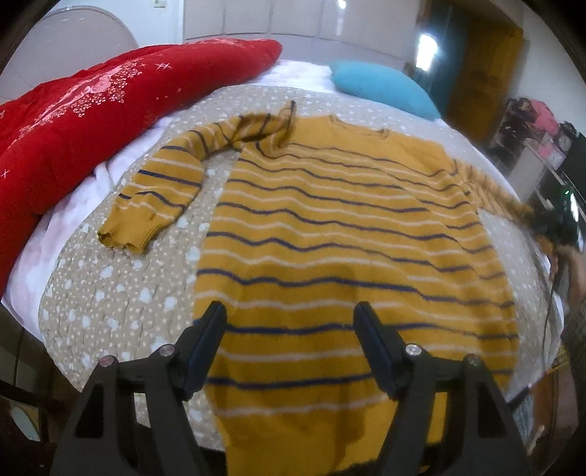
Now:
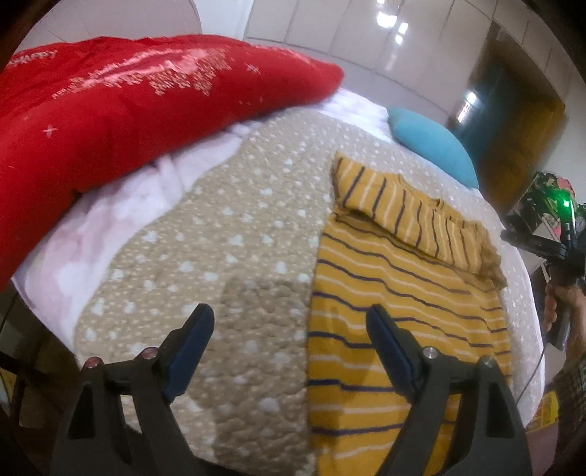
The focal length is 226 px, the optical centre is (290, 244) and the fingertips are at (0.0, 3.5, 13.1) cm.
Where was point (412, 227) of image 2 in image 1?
[342, 157]
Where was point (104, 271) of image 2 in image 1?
[54, 263]
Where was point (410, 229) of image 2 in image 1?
[338, 159]
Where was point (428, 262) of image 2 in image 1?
[363, 185]
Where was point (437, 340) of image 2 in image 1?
[381, 266]
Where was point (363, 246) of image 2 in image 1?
[276, 183]
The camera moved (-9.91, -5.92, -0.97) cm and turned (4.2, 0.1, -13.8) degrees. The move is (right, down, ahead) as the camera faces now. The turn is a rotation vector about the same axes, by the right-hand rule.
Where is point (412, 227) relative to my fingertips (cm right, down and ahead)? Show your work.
Same point in image 1: (342, 157)
Lens distortion: too large to triangulate
Depth: about 30.3 cm
Right of the camera: about 18.4 cm
Down from the camera: about -2.4 cm
Offset = (right, down, depth) - fingertips = (18.4, -2.4, 30.3) - (0.0, 3.5, 13.1) = (18.4, -5.9, 17.2) cm
Between the fingers? no
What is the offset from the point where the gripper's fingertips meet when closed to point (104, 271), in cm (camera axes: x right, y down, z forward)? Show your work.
Same point in image 1: (54, 263)
Lens distortion: too large to triangulate
Depth: about 16.4 cm
Right of the camera: about -18.3 cm
Down from the camera: about 2.6 cm
Offset = (right, down, depth) - fingertips = (-18.3, 2.6, 16.4) - (0.0, 3.5, 13.1) = (-18.3, -0.9, 3.3) cm
Between the fingers? no
